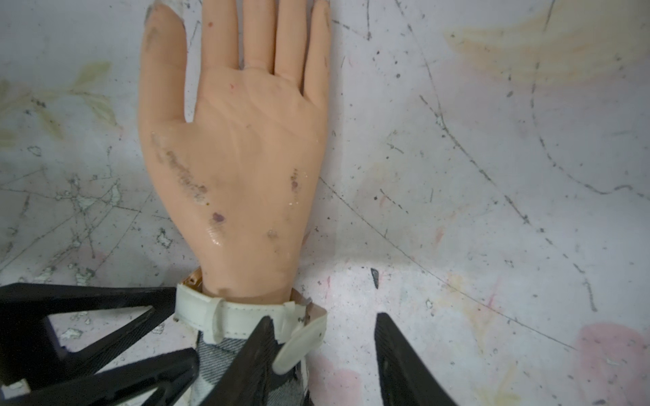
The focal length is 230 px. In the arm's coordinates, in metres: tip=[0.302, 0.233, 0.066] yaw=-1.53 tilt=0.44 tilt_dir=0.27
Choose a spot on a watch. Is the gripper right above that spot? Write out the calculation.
Watch: at (242, 315)
Spot straight below the gripper: (331, 280)
Gap right in the image ≈ -0.037 m
Gap up in the image ≈ 0.001 m
Image right, in the arm's axes = (cos(yaw), sin(yaw)) = (cos(-1.53), sin(-1.53)) = (0.041, -0.999)
Image up, in the arm's axes = (-sin(yaw), cos(yaw)) = (0.999, 0.041)
Move = gap right × image right + gap up × image up = -0.037 × (0.041, -0.999) + 0.001 × (0.999, 0.041) = (-0.001, 0.037) m
Goal = tip + move = (0.302, 0.233) + (-0.001, 0.037) = (0.301, 0.270) m
Distance to move = √((-0.001)² + 0.037²) = 0.037 m
Lined up (within 0.02 m)? 0.037 ≥ 0.02, so no
